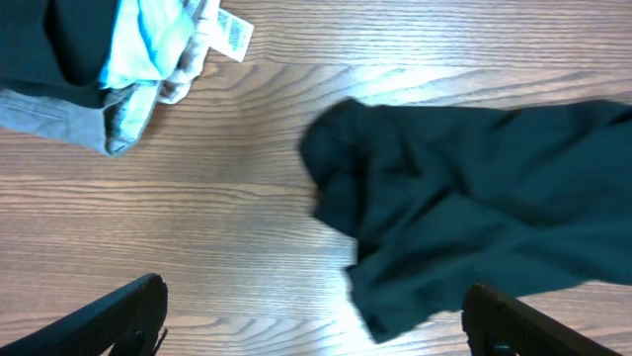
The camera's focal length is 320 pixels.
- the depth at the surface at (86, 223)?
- 0.355m
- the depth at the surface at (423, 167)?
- 0.325m
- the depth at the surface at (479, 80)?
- 0.320m
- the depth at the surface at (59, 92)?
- 0.219m
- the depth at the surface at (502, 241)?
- 0.333m
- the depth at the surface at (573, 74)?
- 0.317m
